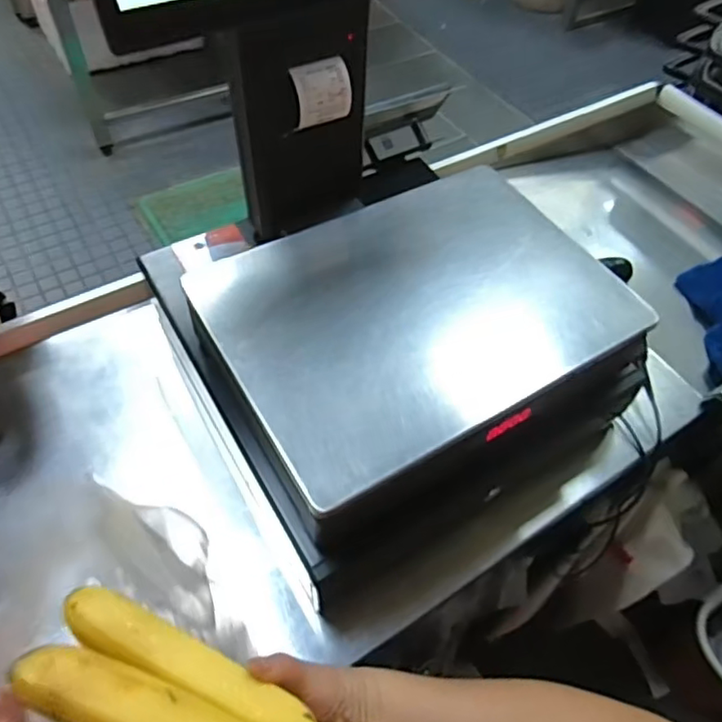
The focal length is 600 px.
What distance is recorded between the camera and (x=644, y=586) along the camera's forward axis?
93.9 cm

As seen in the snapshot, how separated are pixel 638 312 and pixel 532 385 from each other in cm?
14.3

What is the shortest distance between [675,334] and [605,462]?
27.4cm

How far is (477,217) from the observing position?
0.648m

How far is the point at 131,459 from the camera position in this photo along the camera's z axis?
67.4cm

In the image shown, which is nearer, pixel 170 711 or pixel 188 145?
pixel 170 711

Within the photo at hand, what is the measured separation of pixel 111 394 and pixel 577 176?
1.095m

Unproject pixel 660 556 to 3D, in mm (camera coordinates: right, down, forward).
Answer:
(462, 301, 912)

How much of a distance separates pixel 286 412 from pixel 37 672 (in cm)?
23.1

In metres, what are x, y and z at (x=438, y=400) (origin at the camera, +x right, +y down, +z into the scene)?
(0.067, 0.033, 0.504)

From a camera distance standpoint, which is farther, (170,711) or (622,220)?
(622,220)

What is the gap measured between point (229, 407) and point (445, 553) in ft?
1.012

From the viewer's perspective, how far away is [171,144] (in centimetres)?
231.1

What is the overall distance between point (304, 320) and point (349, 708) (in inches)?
12.35

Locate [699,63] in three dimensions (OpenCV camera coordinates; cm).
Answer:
(66.2, -58.2, 112.6)

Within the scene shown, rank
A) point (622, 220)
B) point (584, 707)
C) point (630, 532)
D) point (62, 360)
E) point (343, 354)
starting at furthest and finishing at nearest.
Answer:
point (622, 220) → point (630, 532) → point (62, 360) → point (343, 354) → point (584, 707)

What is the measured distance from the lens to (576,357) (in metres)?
0.543

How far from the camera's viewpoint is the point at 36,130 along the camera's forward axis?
2413mm

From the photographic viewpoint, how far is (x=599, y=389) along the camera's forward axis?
2.344ft

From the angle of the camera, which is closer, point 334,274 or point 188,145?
point 334,274

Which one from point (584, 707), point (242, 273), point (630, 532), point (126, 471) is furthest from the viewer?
point (630, 532)

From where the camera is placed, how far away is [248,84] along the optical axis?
54.9cm

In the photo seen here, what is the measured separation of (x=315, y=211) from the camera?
68.8 centimetres
